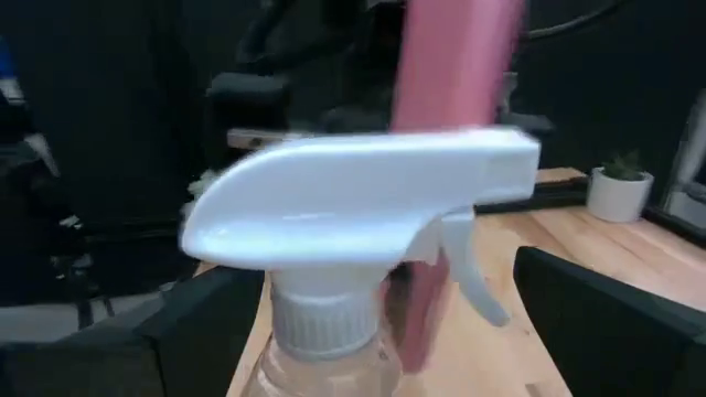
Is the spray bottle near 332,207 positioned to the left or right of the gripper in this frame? left
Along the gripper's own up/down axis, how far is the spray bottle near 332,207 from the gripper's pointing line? 2 cm up
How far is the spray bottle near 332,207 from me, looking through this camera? approximately 9 cm
